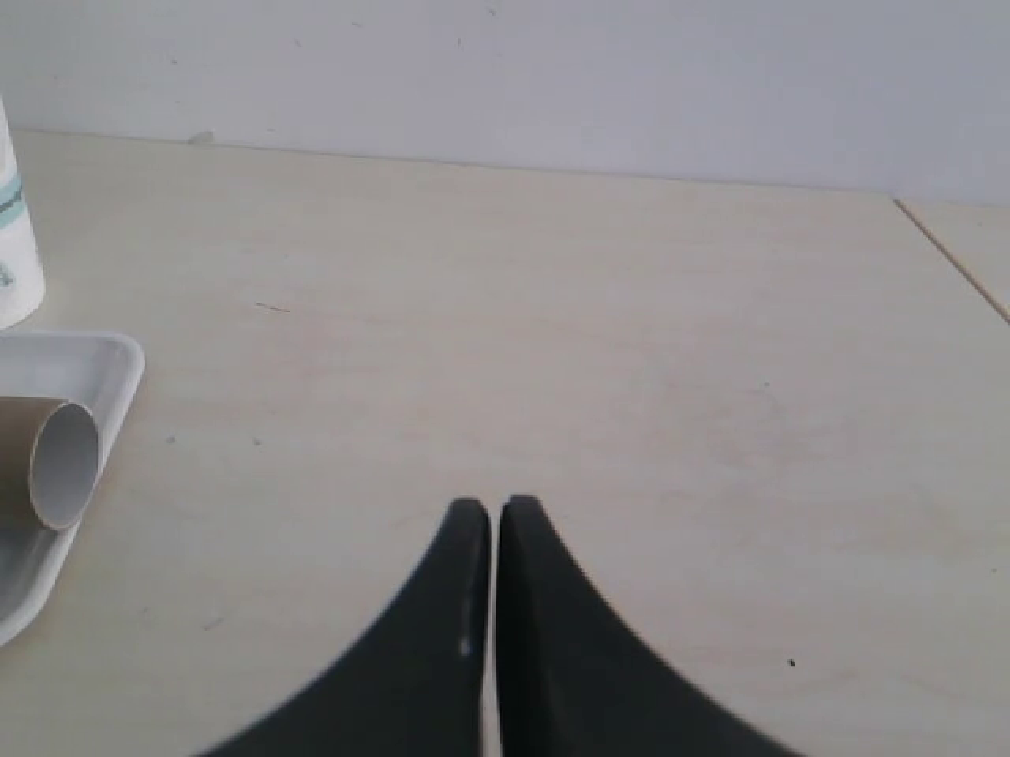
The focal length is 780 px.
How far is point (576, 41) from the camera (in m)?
0.614
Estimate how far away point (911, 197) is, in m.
0.690
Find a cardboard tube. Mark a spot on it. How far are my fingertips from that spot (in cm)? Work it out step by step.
Where the fingertips would meet: at (499, 554), depth ≈ 12.0 cm
Cardboard tube: at (51, 445), depth ≈ 30.9 cm
Forward = object depth - fingertip depth = 30.9 - 12.0 = 18.9 cm
Right of the fingertips ≈ -17.7 cm
Down from the fingertips ≈ 0.7 cm
Straight-line distance = sqrt(forward^2 + right^2 + down^2) = sqrt(18.9^2 + (-17.7)^2 + 0.7^2) = 25.9 cm
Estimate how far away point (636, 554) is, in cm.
33.4
